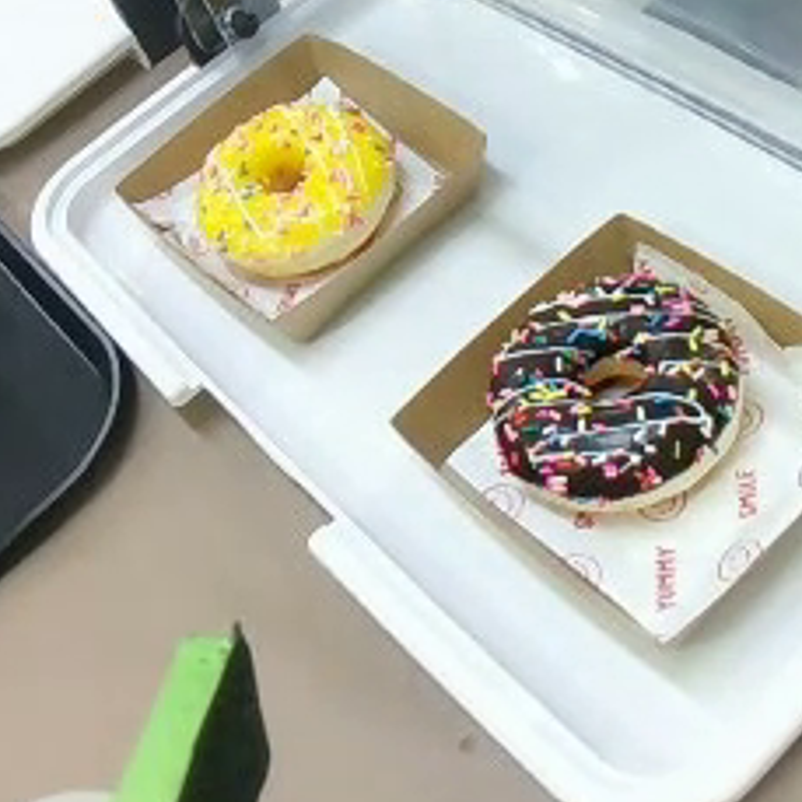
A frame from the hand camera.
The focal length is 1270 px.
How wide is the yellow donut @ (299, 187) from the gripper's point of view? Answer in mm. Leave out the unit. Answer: 91
